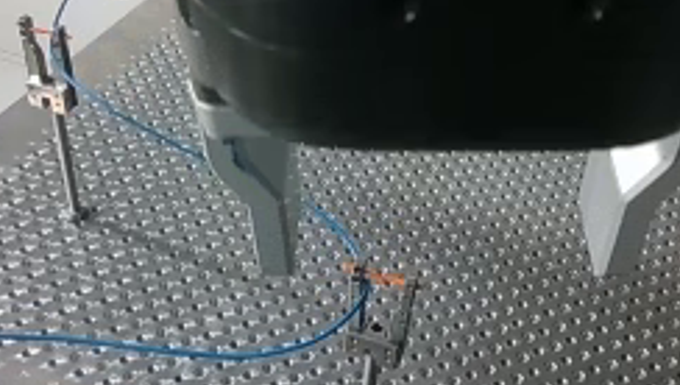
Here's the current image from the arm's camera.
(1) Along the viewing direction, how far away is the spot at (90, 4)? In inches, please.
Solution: That's 74.4 inches.
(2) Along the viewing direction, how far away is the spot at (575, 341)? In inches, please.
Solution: That's 24.0 inches.
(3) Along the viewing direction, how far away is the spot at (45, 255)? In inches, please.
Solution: That's 25.3 inches.
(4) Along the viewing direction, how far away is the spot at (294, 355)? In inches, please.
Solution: That's 23.0 inches.
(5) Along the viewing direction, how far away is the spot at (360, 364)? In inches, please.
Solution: That's 22.9 inches.
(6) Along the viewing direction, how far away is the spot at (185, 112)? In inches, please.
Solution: That's 31.3 inches.
